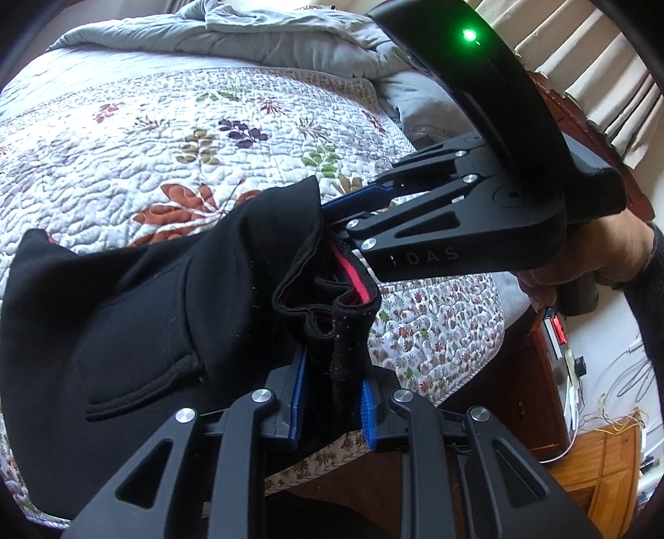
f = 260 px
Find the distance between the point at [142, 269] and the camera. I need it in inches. 6.1in
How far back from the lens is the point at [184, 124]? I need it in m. 0.278m
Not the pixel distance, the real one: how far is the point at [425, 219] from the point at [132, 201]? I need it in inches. 10.5in
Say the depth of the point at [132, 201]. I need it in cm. 19.2cm
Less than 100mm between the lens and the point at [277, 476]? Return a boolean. False
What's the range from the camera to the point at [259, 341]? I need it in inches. 4.4in
